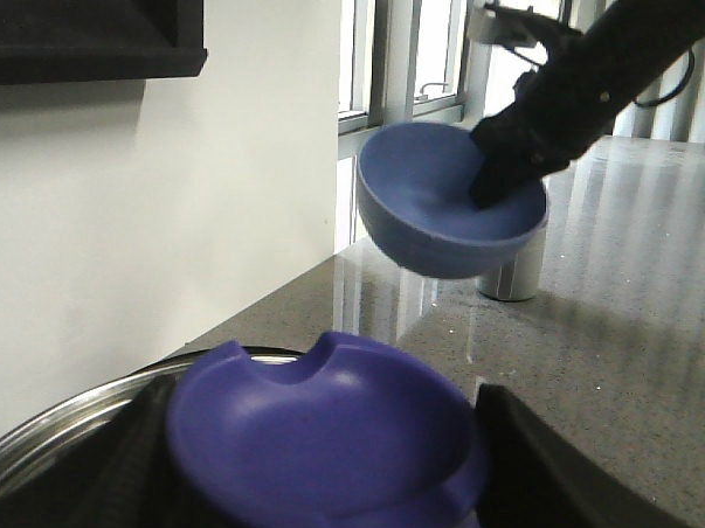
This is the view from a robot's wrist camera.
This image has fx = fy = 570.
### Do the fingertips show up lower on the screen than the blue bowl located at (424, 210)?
yes

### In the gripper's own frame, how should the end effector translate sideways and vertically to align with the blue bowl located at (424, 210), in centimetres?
right 8.1; down 5.6

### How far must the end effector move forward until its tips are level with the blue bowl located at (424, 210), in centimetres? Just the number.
35.1

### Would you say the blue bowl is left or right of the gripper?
right

